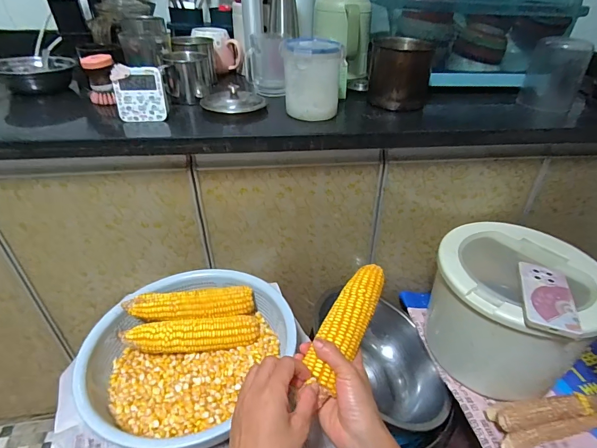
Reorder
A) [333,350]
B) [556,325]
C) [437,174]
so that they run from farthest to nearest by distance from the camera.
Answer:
[437,174], [556,325], [333,350]

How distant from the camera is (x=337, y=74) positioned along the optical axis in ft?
1.99

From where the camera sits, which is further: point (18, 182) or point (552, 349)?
point (18, 182)

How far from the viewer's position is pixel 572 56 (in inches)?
25.99

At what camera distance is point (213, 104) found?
0.67 meters

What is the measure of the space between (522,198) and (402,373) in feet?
1.49

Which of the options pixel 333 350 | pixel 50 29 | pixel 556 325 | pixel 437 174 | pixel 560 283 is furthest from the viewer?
pixel 50 29

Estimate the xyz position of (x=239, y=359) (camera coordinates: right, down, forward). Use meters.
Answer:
(-0.090, 0.209, 0.571)

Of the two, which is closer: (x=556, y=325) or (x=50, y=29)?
(x=556, y=325)

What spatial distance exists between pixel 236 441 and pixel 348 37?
0.73 meters

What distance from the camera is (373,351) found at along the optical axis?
793 millimetres

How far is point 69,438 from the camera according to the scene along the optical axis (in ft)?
1.68

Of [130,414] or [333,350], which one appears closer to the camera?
[333,350]

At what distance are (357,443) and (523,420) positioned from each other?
1.220 ft

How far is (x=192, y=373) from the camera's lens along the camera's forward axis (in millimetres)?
557

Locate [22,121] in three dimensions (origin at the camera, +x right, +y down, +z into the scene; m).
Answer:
(-0.535, -0.200, 0.751)

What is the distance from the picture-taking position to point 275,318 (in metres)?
0.61

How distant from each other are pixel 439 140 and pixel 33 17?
0.99 m

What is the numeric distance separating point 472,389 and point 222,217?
564 mm

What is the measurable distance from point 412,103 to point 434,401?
0.56 meters

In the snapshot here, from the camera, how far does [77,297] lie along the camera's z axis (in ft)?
2.52

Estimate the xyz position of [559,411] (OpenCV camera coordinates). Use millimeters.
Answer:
(434, 311, 573)

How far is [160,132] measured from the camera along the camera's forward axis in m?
0.63
